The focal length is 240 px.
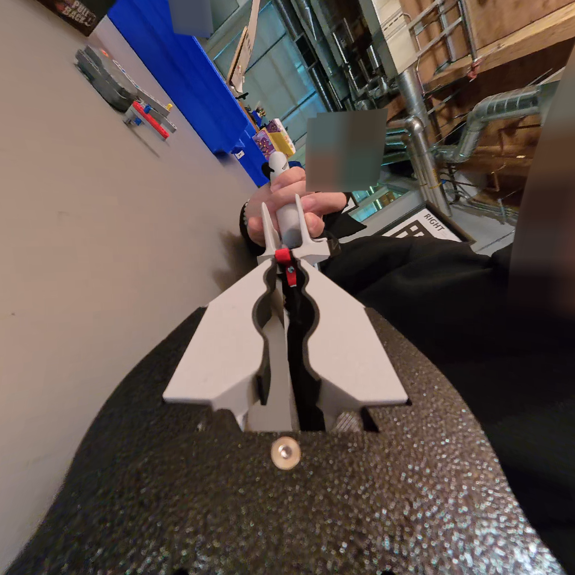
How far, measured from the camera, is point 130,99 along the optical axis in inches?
10.13

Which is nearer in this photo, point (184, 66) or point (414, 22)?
point (184, 66)

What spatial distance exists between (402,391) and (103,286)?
0.150 metres

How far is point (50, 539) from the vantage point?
42mm

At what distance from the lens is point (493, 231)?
3.260 metres

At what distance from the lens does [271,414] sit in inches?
7.70

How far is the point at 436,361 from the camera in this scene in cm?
28.9

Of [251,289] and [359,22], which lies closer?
[251,289]

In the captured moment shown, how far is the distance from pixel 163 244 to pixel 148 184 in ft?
0.250

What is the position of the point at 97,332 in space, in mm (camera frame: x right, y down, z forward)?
(-91, 21, 116)

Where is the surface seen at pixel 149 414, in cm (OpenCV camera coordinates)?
(-3.4, 3.2, 6.0)

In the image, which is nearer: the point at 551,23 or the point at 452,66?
the point at 551,23

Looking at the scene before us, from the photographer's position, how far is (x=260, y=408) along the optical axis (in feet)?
0.623

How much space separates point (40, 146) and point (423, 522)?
0.786 feet

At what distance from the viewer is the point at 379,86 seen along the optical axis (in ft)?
11.676

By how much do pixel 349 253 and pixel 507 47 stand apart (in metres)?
3.334

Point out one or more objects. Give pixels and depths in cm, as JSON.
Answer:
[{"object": "partly built lego model", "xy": [124, 90], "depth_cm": 24.6}, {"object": "tabletop", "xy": [93, 280], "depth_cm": 12.9}]

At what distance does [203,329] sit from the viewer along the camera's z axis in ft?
0.282
